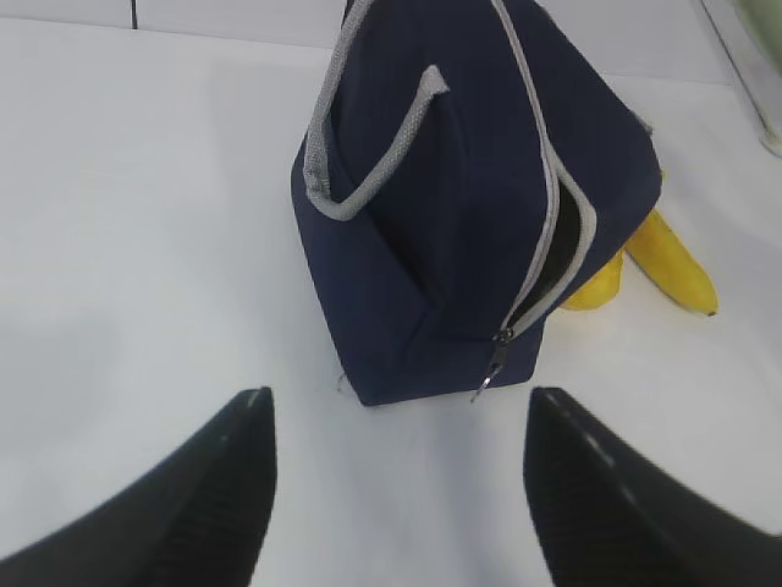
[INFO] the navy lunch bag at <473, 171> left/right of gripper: right
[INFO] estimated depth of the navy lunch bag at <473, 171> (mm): 279
